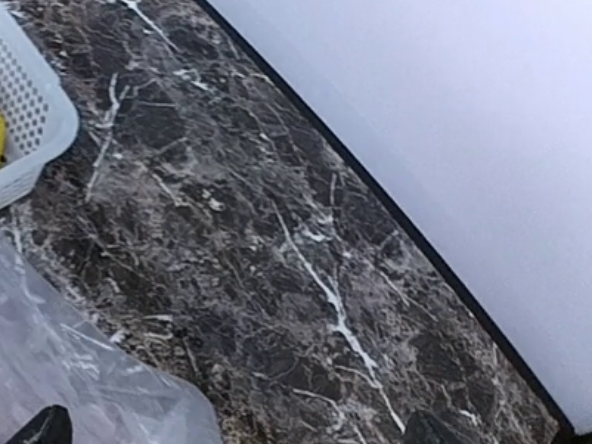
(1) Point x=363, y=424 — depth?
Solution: roughly 44.1 centimeters
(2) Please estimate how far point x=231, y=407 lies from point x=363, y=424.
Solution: roughly 12.6 centimeters
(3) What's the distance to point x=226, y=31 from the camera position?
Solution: roughly 62.3 centimeters
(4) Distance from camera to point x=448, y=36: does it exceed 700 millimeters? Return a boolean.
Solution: false
